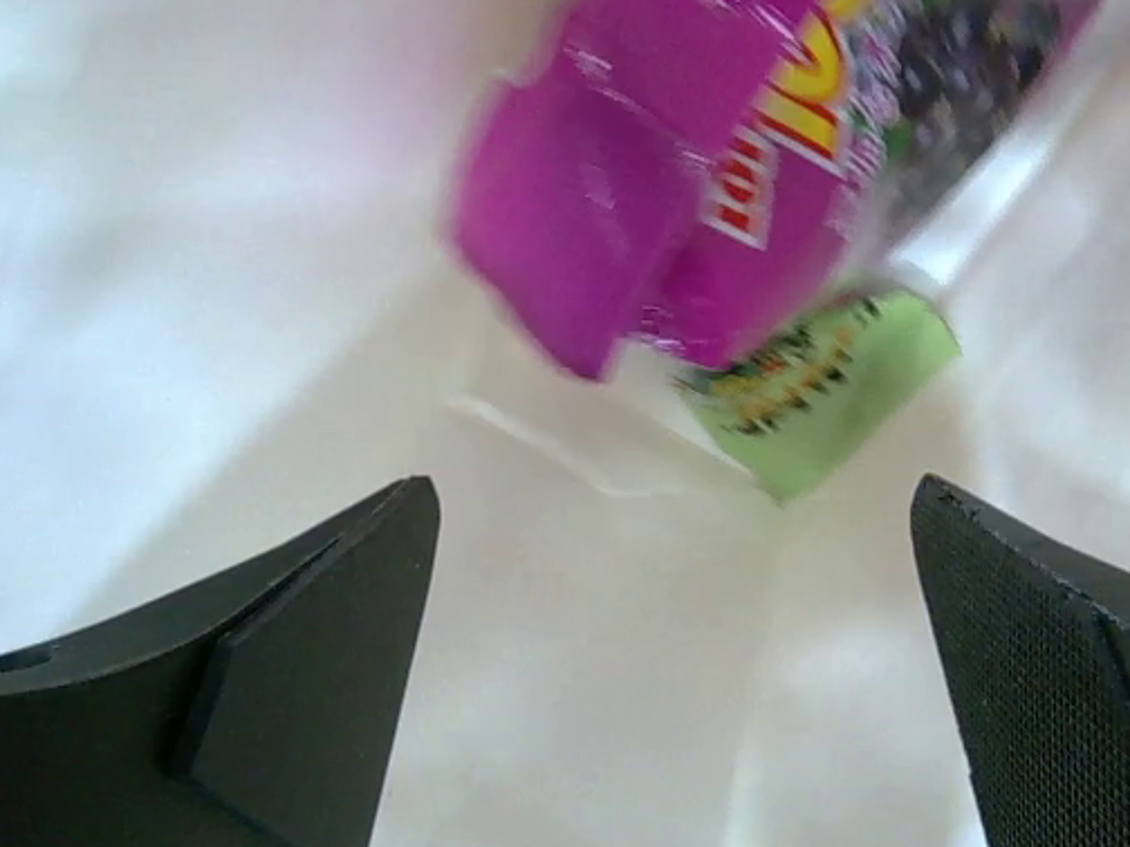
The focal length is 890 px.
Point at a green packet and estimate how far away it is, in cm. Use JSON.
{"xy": [790, 411], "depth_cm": 29.6}
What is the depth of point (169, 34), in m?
0.30
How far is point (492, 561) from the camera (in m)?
0.35
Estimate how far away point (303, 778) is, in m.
0.10
